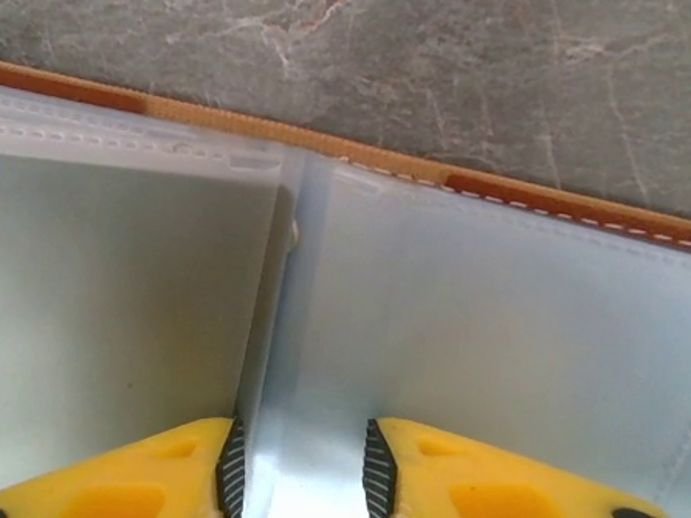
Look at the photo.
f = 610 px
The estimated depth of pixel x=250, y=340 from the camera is 8.8 cm.
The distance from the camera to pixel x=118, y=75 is 8.6 cm.
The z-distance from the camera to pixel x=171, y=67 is 8.5 cm.
